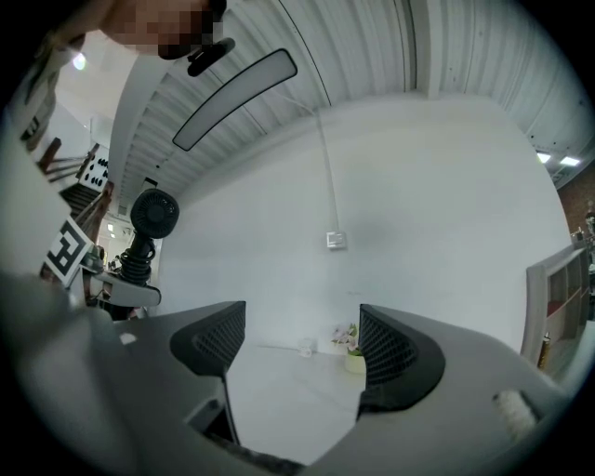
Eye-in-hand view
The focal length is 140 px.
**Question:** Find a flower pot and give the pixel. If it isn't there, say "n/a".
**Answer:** 354,359

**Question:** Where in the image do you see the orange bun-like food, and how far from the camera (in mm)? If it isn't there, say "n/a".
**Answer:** n/a

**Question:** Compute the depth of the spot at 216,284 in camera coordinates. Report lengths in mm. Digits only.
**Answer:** 973

